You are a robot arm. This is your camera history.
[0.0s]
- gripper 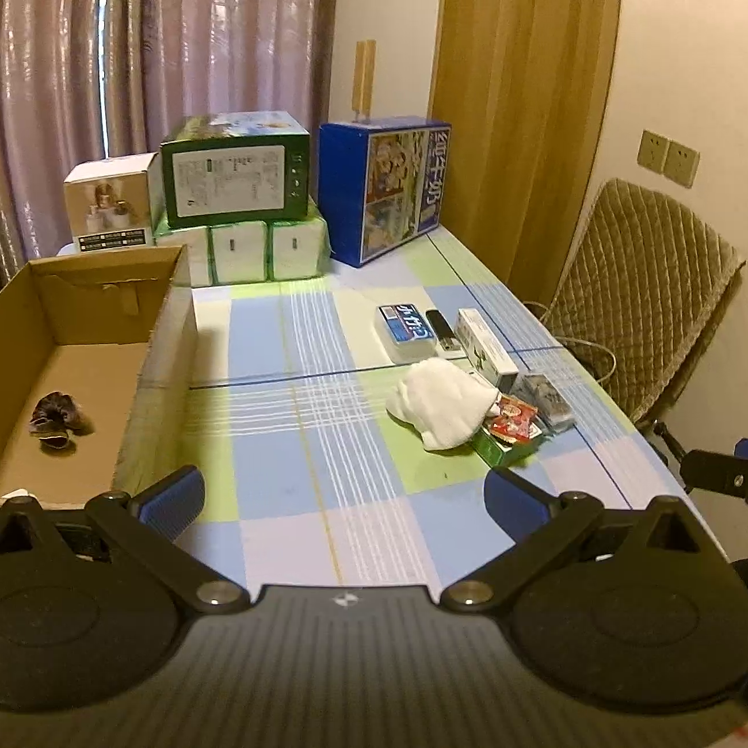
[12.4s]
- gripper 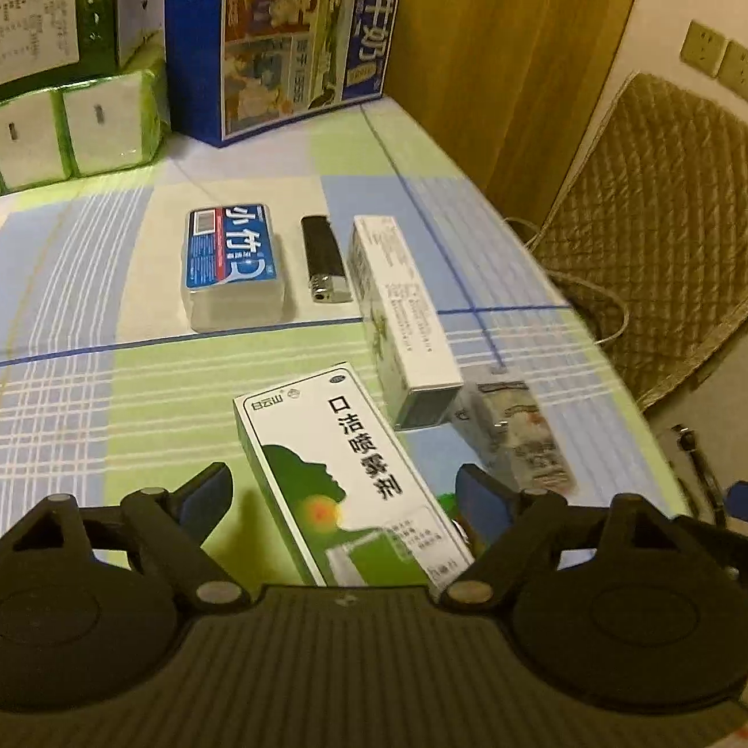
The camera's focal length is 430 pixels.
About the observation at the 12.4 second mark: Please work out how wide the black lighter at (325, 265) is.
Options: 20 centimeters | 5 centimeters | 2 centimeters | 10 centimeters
2 centimeters
